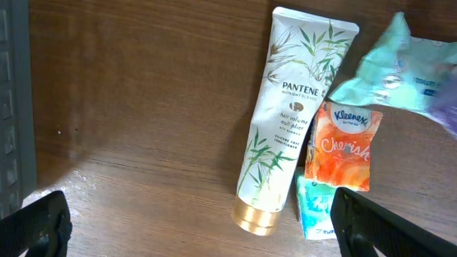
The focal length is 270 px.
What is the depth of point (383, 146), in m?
0.269
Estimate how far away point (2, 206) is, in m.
0.268
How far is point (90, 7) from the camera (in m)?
0.273
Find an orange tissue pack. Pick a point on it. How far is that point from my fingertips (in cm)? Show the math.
Where the fingertips would meet: pixel (199, 204), depth ≈ 9.5 cm
Orange tissue pack: pixel (346, 124), depth ≈ 23.8 cm
Forward = object depth − fingertip depth = 23.8 − 9.5 = 14.3 cm
Right of the fingertips ≈ 13.1 cm
Down from the fingertips ≈ -2.1 cm
Total distance = √(forward² + right² + down²) = √(14.3² + 13.1² + (-2.1)²) = 19.5 cm
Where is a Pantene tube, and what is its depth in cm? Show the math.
Pixel: (311, 39)
Opposite edges: (269, 234), (317, 15)
Size in the image = √((317 − 269)² + (234 − 15)²) = 224 px
Physical size ≈ 21.3 cm
Depth = focal length × physical size / size in the image = 270 × 21.3 / 224 = 25.7 cm
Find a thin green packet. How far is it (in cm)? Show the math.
Pixel: (407, 66)
Opposite edges: (370, 52), (434, 94)
Size in the image = √((434 − 370)² + (94 − 52)²) = 77 px
Physical size ≈ 6.1 cm
Depth = focal length × physical size / size in the image = 270 × 6.1 / 77 = 21.4 cm
